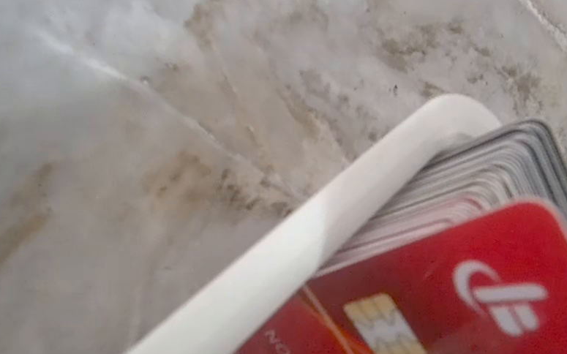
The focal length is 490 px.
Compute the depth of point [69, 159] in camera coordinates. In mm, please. 94 millimeters or so.
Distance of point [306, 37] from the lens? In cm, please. Roughly 13.1 centimeters.
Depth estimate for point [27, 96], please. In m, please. It's about 0.092 meters away.
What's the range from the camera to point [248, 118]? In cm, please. It's 11.7 centimeters away.
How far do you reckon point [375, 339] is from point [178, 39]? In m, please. About 0.073 meters apart.
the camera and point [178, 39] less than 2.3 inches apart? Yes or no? No
